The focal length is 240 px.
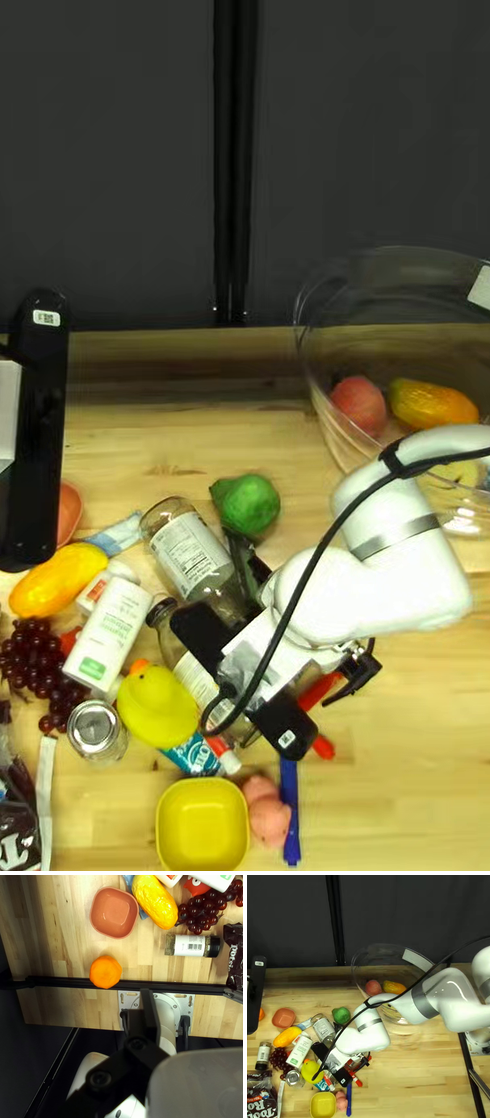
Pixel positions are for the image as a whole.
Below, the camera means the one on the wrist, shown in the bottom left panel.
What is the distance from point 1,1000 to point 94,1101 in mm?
634

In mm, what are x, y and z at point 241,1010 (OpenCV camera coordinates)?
(289, 35, 574)

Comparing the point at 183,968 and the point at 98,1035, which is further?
the point at 98,1035

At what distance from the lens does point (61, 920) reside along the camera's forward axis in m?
0.539

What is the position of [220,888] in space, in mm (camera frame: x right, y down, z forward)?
(162, -177, 392)

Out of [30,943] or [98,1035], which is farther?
[98,1035]

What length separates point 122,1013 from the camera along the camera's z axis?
62.4cm

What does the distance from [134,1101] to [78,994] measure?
352mm

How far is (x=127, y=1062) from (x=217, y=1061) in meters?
0.038

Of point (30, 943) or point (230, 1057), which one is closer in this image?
point (230, 1057)

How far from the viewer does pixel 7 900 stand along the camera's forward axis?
1.763 ft

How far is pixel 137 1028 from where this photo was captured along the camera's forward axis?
0.118 m

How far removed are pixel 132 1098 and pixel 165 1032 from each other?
0.510 feet

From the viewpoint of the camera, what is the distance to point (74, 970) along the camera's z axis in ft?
1.952

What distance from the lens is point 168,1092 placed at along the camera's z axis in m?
0.066

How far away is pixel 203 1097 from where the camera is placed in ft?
0.211

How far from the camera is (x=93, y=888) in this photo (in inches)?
19.48
